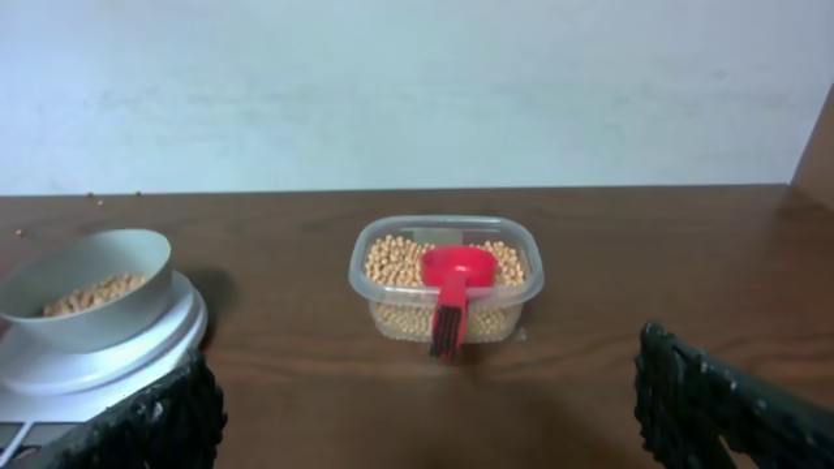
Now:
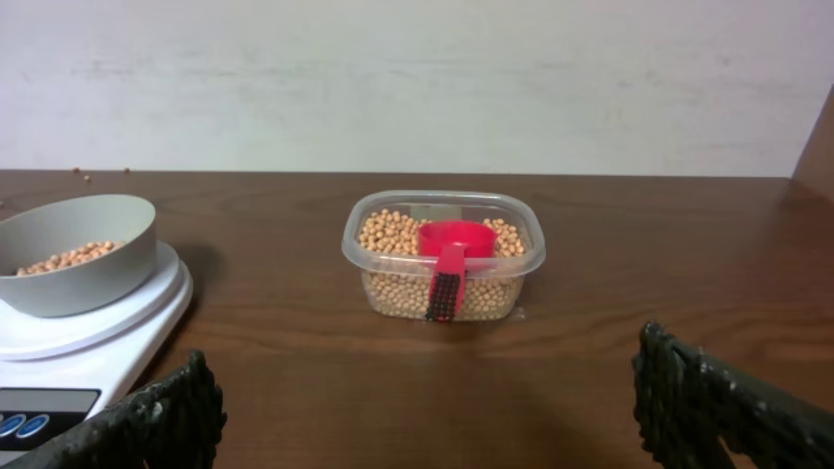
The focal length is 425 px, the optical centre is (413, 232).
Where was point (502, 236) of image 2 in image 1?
[502, 259]
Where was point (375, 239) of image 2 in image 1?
[381, 266]
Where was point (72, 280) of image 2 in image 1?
[99, 318]
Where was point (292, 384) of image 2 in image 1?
[306, 411]
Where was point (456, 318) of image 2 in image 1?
[460, 343]
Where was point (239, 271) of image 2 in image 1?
[250, 297]
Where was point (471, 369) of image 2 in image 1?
[475, 392]
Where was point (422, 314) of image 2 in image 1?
[427, 339]
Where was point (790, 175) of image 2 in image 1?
[789, 181]
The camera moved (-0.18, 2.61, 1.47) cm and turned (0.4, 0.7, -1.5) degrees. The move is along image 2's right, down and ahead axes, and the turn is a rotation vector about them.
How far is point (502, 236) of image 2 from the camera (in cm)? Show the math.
Match in image 1: (502, 259)
Lens distortion: small
With the camera's turn undone = (502, 259) rotated by (-0.4, -0.7, 1.5) degrees = (496, 264)
Shift in y = 264 - 236 = 28 px
Pixels from centre = 264 - 232 = 32 px
Depth = (focal length × move down - pixels from centre × move ahead) / shift = (425 × 2.61 - 32 × 1.47) / 28 = (1109.25 - 47.04) / 28 = 1062.21 / 28 = 37.9 cm
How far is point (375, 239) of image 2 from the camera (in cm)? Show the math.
Match in image 1: (381, 266)
Lens distortion: small
With the camera's turn undone = (381, 266) rotated by (-0.4, -0.7, 1.5) degrees = (375, 268)
Shift in y = 268 - 239 = 29 px
Pixels from centre = 268 - 232 = 36 px
Depth = (focal length × move down - pixels from centre × move ahead) / shift = (425 × 2.61 - 36 × 1.47) / 29 = (1109.25 - 52.92) / 29 = 1056.33 / 29 = 36.4 cm
